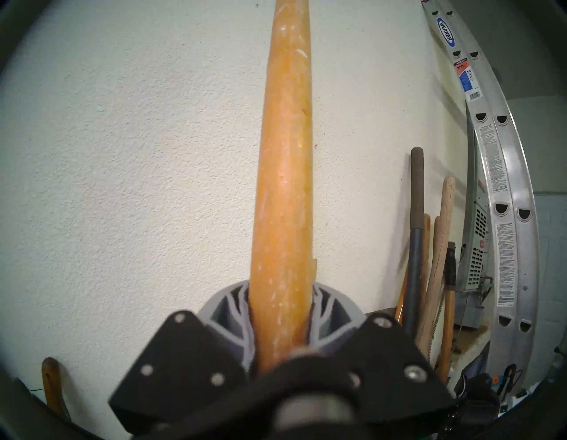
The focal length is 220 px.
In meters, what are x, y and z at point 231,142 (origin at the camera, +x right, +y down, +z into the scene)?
(-0.079, -0.122, 0.336)

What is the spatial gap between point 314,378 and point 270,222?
65 mm

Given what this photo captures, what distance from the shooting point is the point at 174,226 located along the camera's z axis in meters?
0.30

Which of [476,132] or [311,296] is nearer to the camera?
[311,296]

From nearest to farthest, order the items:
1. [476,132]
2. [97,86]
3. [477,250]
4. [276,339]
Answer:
[276,339] → [97,86] → [476,132] → [477,250]

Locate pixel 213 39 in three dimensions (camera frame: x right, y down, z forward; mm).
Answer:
(-111, -291, 308)

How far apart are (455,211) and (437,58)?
25.98 inches

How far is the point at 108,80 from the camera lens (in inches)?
9.38

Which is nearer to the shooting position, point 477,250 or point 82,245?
point 82,245

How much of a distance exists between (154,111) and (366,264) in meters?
0.53

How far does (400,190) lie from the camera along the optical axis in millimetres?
586

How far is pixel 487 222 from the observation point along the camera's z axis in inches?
48.06

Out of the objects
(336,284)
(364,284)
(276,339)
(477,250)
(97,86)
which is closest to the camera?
(276,339)

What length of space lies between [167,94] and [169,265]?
0.24m

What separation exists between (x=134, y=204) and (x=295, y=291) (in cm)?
27.3

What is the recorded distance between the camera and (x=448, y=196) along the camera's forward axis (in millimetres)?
518

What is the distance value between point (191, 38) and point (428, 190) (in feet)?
2.51

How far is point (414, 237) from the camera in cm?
52.9

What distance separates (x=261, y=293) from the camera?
0.10 m

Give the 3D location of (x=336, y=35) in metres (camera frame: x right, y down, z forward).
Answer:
(0.129, -0.430, 0.446)

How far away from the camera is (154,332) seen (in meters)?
0.28

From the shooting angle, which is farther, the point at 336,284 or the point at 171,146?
the point at 336,284

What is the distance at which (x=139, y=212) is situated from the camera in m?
0.27
